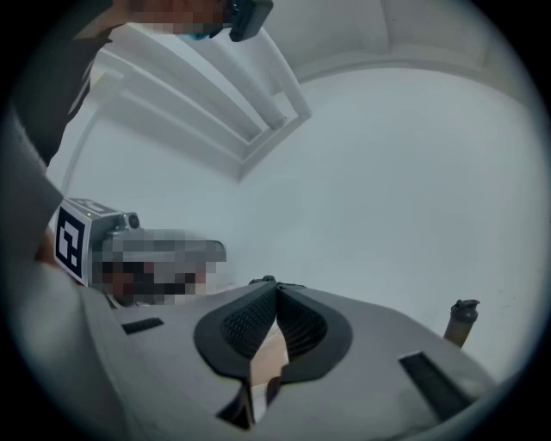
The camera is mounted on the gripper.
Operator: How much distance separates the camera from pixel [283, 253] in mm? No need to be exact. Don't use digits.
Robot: six hundred fifty-six millimetres
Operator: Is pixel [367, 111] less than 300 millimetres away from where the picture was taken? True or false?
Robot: false
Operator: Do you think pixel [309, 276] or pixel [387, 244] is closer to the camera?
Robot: pixel [387, 244]
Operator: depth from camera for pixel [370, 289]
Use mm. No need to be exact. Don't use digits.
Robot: four hundred seventeen millimetres
